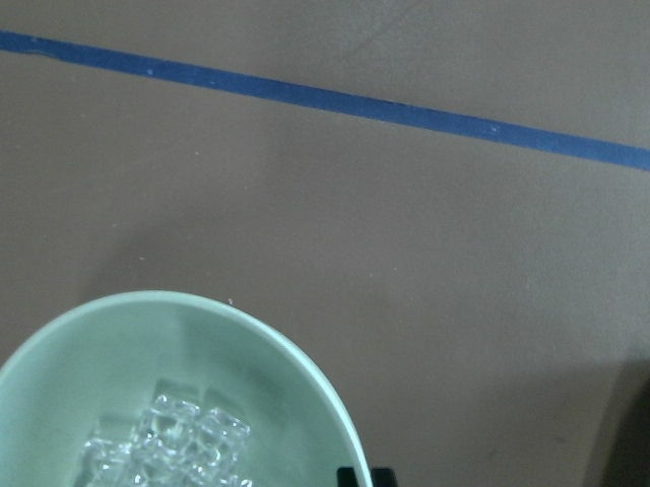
Operator: Guess how far the surface at (107, 356) is from the lens.
Robot: It's about 0.188 metres away.
Operator: Guess how far the surface at (570, 164) is from the lens.
Robot: It's about 0.226 metres away.
Operator: Guess how far the surface at (261, 185) is from the lens.
Robot: It's about 0.226 metres away.
